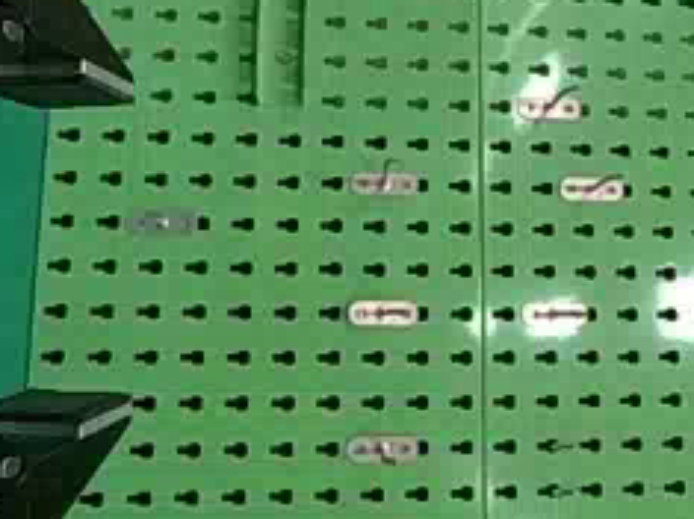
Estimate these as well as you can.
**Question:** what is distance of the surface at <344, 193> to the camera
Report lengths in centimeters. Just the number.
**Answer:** 76.0

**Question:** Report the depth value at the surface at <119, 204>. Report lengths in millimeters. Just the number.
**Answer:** 758

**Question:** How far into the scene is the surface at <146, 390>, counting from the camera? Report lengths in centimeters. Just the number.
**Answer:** 73.5

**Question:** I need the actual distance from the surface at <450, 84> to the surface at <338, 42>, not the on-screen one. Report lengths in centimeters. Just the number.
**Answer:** 14.7

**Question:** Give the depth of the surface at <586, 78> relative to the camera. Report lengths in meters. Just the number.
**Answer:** 0.776

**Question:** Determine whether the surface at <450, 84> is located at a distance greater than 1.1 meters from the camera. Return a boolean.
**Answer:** false

